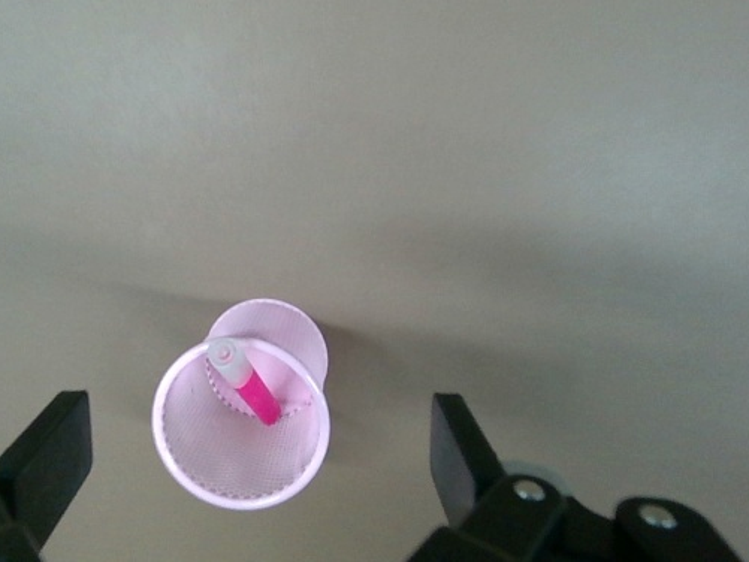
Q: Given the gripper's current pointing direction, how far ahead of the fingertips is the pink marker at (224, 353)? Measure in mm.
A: 114 mm
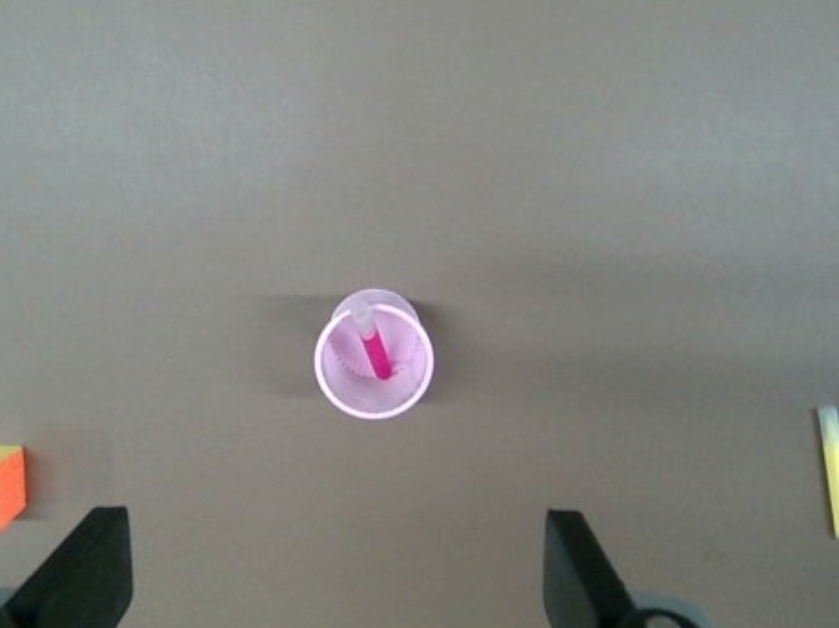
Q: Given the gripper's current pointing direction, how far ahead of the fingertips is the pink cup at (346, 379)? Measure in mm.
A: 431 mm
